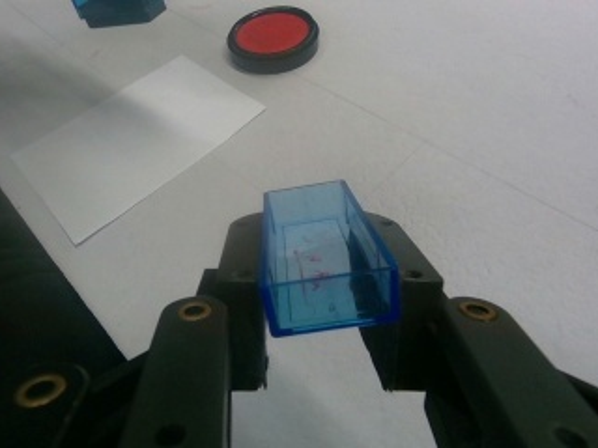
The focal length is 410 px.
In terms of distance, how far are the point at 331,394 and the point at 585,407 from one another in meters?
0.129

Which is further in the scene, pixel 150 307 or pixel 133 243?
pixel 133 243

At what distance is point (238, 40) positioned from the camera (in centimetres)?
30.1

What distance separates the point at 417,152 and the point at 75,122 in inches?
9.20

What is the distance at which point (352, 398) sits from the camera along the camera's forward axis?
0.169 metres

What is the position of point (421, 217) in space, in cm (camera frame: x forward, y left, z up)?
(21.6, -6.3, 0.3)

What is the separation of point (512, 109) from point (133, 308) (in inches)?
9.77

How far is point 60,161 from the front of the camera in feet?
0.847

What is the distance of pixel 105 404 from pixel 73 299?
0.167 meters

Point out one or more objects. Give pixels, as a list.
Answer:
- clear blue stamp cap [327, 256]

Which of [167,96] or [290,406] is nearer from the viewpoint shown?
[290,406]

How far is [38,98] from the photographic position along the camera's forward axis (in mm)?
298

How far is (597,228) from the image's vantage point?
0.676 feet

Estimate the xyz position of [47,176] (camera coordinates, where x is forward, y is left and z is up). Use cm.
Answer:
(25.2, 16.3, 3.1)

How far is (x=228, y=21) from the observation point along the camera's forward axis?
1.109 ft

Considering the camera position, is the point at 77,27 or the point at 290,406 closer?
the point at 290,406

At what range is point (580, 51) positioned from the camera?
282mm

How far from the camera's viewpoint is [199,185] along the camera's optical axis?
0.783 feet
